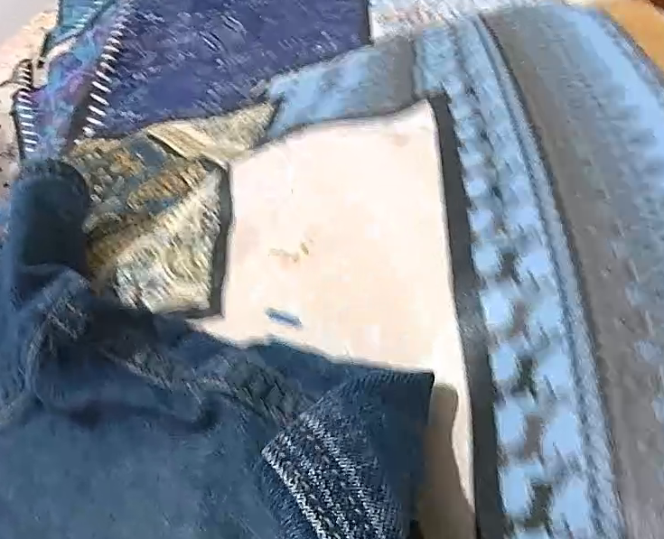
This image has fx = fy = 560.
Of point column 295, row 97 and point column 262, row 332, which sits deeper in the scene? Point column 295, row 97.
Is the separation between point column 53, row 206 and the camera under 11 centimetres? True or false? False.
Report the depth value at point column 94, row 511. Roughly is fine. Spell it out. Sixteen centimetres.
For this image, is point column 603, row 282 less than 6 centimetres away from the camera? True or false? False.
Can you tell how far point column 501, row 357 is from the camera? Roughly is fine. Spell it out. Thirteen centimetres.
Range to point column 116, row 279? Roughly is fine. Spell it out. Twenty-two centimetres.
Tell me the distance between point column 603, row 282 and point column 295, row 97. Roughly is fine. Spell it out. Twenty-three centimetres.
